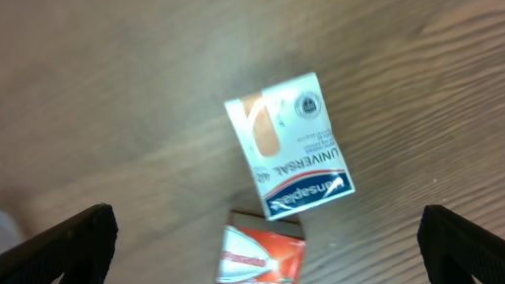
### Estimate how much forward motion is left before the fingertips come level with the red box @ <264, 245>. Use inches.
5.2 inches ahead.

